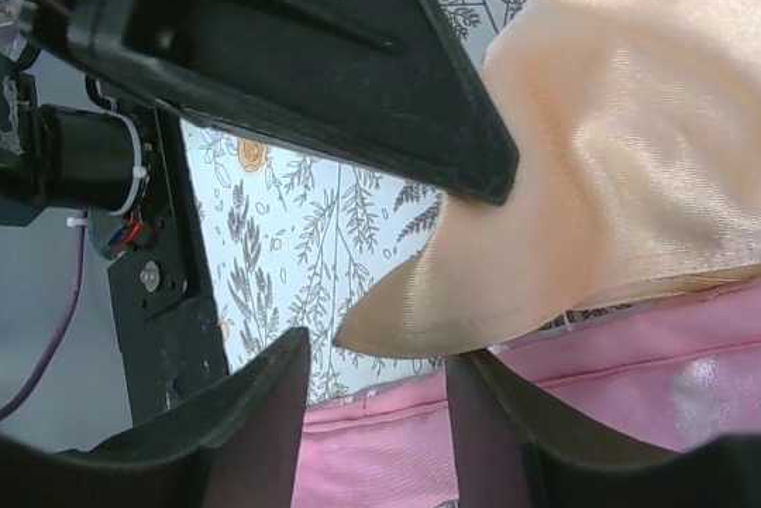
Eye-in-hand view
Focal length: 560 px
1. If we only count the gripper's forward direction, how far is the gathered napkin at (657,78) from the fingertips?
Around 5.8 centimeters
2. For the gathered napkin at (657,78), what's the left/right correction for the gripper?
Right 7.8 centimeters
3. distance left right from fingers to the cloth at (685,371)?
Right 8.4 centimeters
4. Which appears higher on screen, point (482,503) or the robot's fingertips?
The robot's fingertips
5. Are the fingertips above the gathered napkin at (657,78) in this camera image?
No
